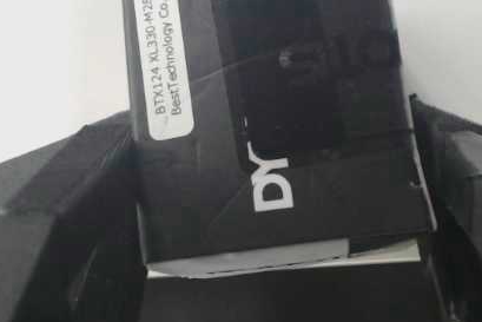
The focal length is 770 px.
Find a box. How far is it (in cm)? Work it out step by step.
Position in the image: (271, 123)
Opposite edges: (131, 114), (399, 74)
Apparent size = √((399 − 131)² + (114 − 74)²) = 271 px
Physical size ≈ 4.6 cm
Depth = focal length × physical size / apparent size = 770 × 4.6 / 271 = 13.1 cm
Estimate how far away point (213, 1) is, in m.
0.13
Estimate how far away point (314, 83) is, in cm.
12.7
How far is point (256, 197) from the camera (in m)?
0.12
